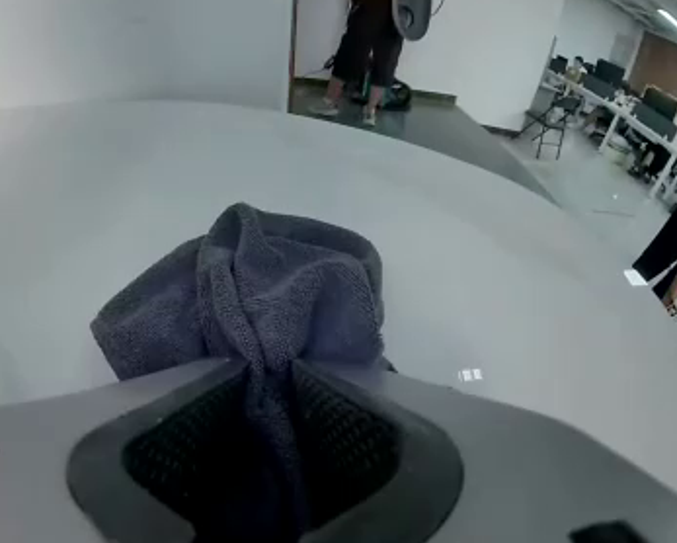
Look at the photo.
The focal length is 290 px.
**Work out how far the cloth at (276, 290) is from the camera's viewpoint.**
0.117 m

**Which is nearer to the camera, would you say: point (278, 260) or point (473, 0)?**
point (278, 260)

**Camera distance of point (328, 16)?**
2.145 m

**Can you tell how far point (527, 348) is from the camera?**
0.155 m

